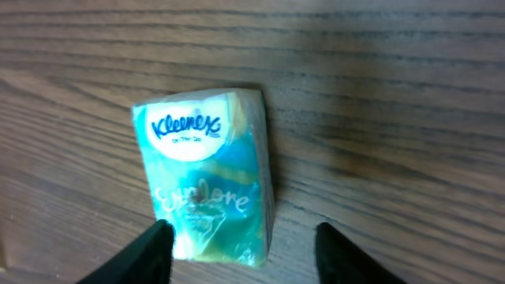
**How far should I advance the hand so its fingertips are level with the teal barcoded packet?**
~18mm.

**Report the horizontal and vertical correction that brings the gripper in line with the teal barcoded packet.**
Left 19mm, then up 35mm.

